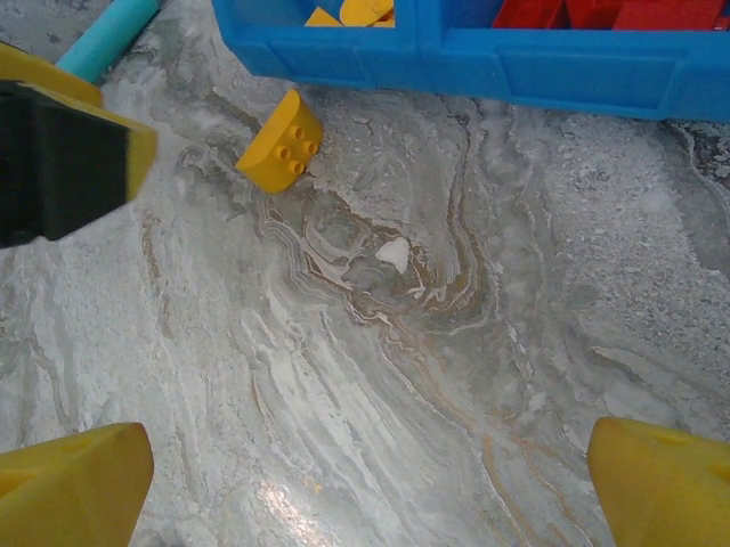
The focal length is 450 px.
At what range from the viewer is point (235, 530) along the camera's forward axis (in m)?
0.23

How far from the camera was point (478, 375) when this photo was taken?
207mm

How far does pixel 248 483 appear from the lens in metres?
0.23

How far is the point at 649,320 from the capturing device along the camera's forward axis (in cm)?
18.6

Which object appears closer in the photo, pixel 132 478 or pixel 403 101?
pixel 132 478

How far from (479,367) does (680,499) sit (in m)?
0.14

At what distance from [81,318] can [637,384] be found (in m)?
0.37

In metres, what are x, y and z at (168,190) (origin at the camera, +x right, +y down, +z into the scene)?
(-0.160, -0.067, 0.357)

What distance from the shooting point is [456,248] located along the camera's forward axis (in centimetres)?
23.4

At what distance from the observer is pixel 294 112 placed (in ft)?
0.92

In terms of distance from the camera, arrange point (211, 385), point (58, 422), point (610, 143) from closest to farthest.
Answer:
point (610, 143) → point (211, 385) → point (58, 422)

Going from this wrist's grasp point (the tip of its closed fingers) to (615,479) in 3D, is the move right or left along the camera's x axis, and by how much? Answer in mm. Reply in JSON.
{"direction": "right", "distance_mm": 47}

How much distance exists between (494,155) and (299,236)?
0.414 feet

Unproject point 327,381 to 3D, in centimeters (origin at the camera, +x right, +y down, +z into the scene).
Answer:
(-2.1, 5.7, 23.8)

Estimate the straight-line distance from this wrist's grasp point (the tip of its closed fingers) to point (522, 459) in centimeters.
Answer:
12.2

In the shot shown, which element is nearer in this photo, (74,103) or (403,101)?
(74,103)

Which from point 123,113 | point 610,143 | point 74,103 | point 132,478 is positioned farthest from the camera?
point 123,113

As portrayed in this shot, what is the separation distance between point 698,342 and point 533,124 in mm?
134

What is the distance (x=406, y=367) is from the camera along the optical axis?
0.730 feet

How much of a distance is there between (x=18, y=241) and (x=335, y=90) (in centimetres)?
21.7

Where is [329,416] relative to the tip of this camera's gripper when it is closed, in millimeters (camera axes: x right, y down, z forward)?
(-20, 38, 137)

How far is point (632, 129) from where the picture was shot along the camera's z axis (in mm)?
219

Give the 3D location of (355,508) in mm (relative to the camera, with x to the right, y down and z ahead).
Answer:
(-5, 110, 208)

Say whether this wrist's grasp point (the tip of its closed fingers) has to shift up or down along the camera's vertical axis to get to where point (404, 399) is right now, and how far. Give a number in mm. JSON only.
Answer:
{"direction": "down", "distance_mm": 26}

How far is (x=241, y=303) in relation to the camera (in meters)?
0.28

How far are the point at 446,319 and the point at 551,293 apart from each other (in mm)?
51

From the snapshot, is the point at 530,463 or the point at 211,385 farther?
the point at 211,385
